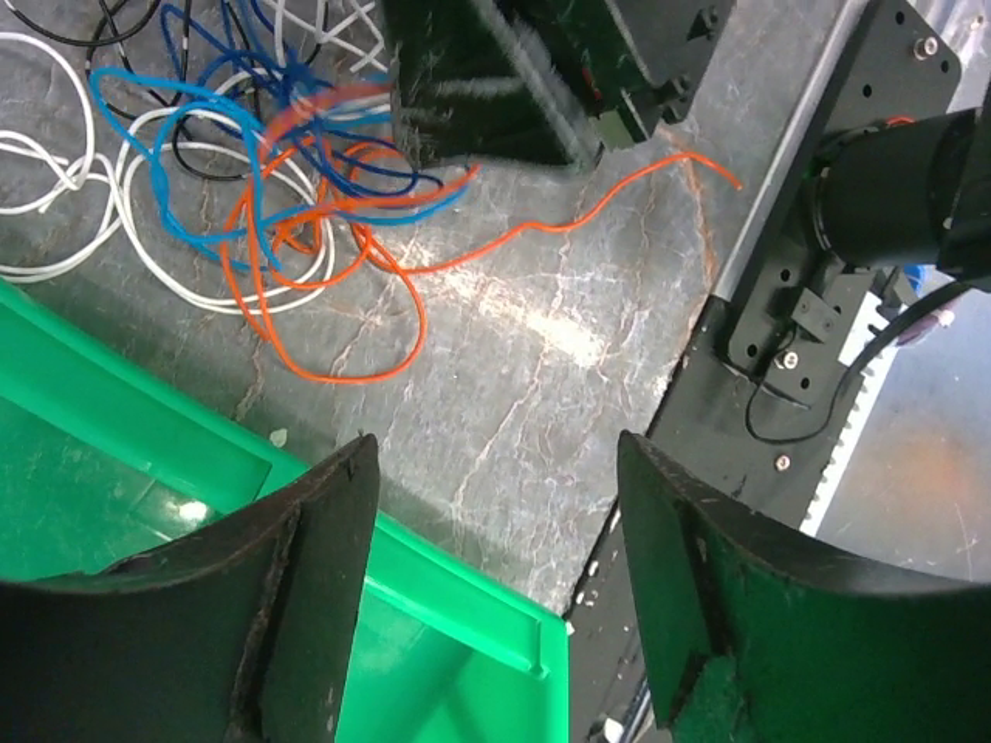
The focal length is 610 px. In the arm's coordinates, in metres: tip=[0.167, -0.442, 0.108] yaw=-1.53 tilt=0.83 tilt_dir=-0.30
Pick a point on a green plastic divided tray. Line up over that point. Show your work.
Green plastic divided tray: at (469, 684)
Going straight down, the gripper lands at: (411, 398)
Offset right in the picture ≈ 0.020 m
Offset up in the picture ≈ -0.122 m
Picture right, in the arm's axes = (cos(yaw), sin(yaw)) = (cos(-1.53), sin(-1.53)) = (0.041, -0.999)
Picture up, in the arm's axes = (-sin(yaw), cos(yaw)) = (0.999, 0.041)
Move = offset right · picture right + offset up · picture up = 0.020 · (0.041, -0.999) + (-0.122) · (0.999, 0.041) = (-0.121, -0.025) m
Target = tip + move = (0.167, -0.442) + (-0.121, -0.025) = (0.046, -0.467) m
Distance to move = √((-0.121)² + (-0.025)²) = 0.124 m
Lined up already (within 0.02 m)? 0.124 ≥ 0.02, so no
